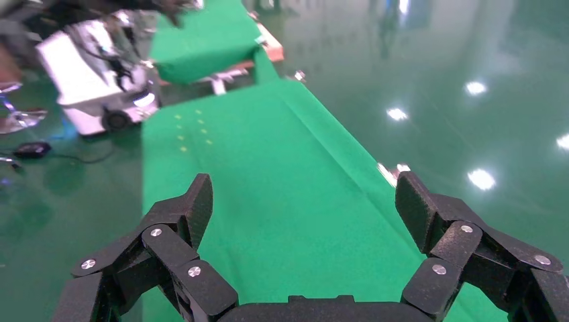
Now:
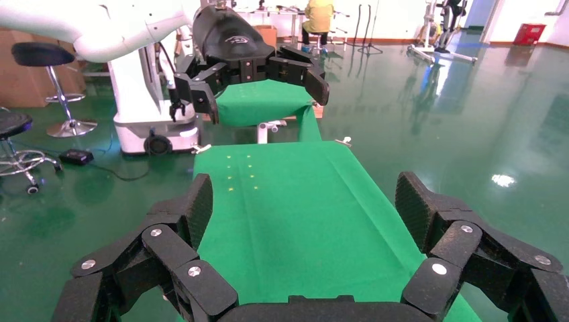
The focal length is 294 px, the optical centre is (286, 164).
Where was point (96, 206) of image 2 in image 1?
[67, 195]
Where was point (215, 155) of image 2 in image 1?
[164, 117]
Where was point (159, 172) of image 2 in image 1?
[125, 148]
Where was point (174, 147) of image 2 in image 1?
[134, 119]
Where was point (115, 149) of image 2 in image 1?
[72, 133]
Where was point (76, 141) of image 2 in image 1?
[29, 134]
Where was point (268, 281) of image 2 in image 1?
[228, 233]
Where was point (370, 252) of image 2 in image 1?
[329, 184]
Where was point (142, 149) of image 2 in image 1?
[101, 128]
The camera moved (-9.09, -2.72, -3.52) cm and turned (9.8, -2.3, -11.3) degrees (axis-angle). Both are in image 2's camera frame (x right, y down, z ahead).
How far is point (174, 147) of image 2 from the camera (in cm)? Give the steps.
Same point in image 1: (134, 119)
Lens distortion: small
Corrected for the turn = (134, 119) rotated by (-9.8, 2.3, 11.3) degrees = (158, 143)
Disparity in x = 158 − 174 = -16 px
Pixels from centre = 158 − 286 = -128 px
Depth = (focal length × move right − pixels from centre × move ahead) / disparity = (294 × (-9.09) − (-128) × (-3.52)) / (-16) = (-2672.46 − 450.56) / (-16) = -3123.02 / (-16) = 195.2 cm
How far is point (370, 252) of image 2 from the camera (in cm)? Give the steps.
Same point in image 1: (329, 184)
Lens distortion: small
Corrected for the turn = (329, 184) rotated by (-9.8, 2.3, 11.3) degrees = (333, 245)
Disparity in x = 333 − 370 = -37 px
Pixels from centre = 333 − 286 = 47 px
Depth = (focal length × move right − pixels from centre × move ahead) / disparity = (294 × (-9.09) − 47 × (-3.52)) / (-37) = (-2672.46 − (-165.44)) / (-37) = -2507.02 / (-37) = 67.8 cm
